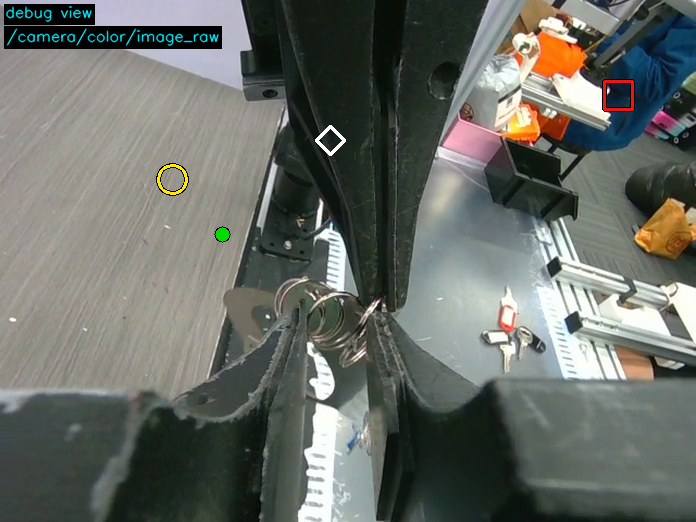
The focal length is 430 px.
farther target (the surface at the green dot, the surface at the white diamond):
The surface at the green dot.
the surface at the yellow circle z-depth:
57.4 cm.
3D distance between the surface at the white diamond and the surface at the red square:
146.1 cm.
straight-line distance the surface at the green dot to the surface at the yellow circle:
11.0 cm.
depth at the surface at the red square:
124.5 cm.
